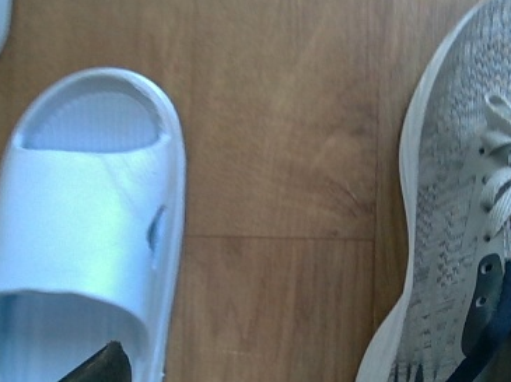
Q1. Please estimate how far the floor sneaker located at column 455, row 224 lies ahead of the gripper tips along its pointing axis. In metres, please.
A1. 0.136 metres.

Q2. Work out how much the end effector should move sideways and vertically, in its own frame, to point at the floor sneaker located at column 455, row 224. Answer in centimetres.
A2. Right by 5.8 centimetres and down by 4.3 centimetres.

